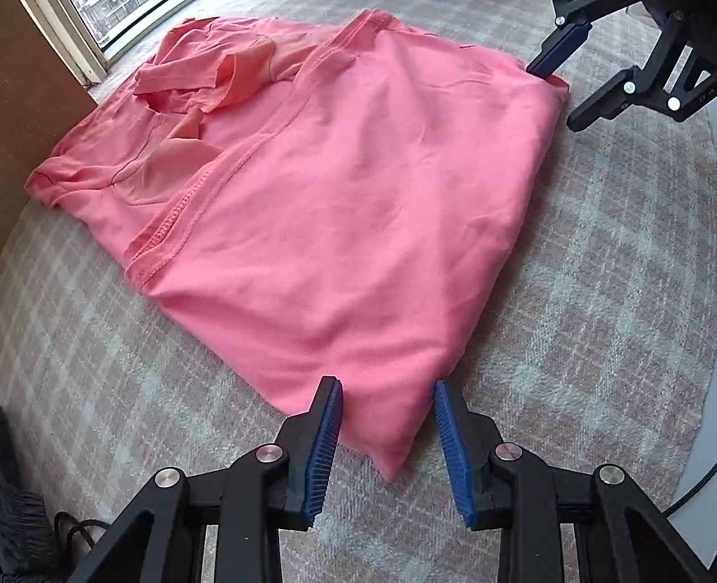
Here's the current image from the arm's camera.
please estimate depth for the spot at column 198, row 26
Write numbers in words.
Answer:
Eleven inches.
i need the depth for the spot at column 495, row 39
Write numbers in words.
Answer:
Nine inches.
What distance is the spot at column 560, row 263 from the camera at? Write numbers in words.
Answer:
Six inches.
